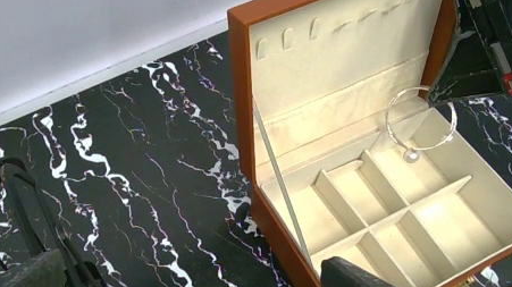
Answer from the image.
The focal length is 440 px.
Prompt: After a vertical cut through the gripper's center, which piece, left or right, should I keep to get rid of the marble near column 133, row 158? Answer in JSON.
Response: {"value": "right"}

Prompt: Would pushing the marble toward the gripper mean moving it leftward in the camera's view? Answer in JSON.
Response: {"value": "no"}

